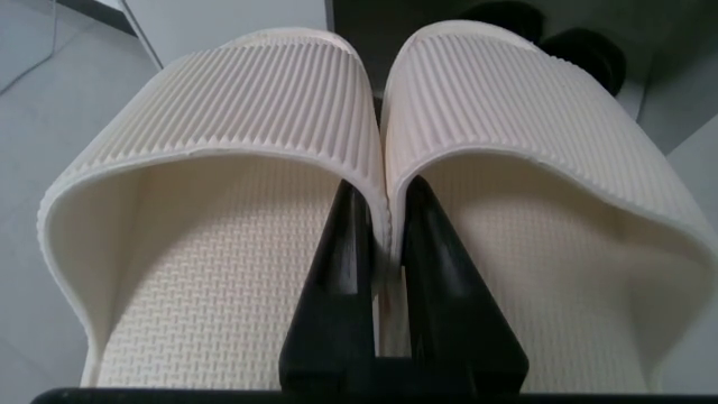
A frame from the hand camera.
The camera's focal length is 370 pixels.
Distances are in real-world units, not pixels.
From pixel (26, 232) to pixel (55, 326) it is 24.0cm.
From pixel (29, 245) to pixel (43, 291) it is 12.6cm.
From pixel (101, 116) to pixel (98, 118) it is 0.9cm.
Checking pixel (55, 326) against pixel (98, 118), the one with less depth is pixel (55, 326).
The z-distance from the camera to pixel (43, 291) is 65.5cm.
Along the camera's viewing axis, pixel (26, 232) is 73.4cm out.
